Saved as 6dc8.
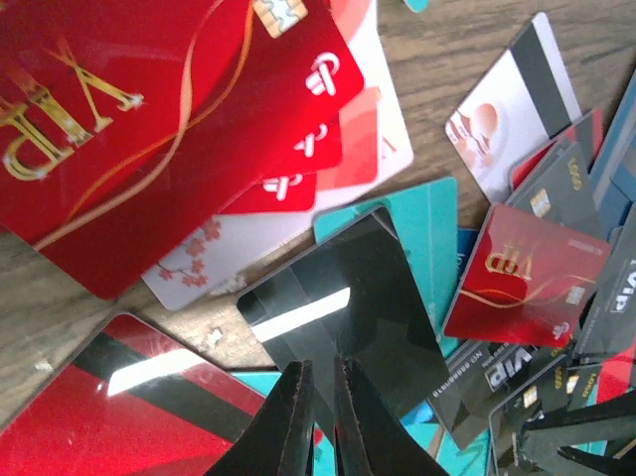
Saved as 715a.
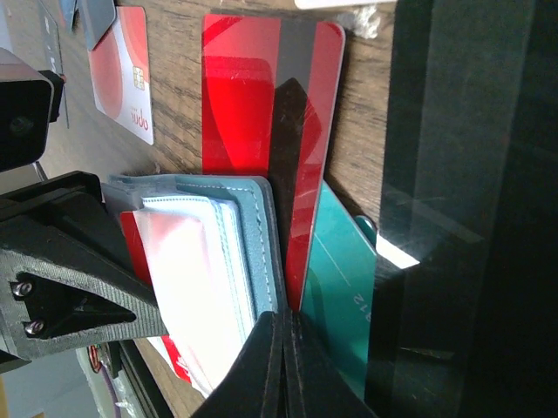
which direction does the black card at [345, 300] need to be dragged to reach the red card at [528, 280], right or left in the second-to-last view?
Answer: right
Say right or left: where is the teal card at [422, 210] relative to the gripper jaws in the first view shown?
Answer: right
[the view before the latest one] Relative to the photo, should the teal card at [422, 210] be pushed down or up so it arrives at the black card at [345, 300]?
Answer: down
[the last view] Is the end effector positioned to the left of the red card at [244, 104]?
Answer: No
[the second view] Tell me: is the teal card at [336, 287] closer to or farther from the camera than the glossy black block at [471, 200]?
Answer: farther
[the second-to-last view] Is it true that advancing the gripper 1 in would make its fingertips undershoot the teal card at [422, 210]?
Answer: Yes
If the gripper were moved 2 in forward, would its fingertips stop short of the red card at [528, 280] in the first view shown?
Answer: Yes
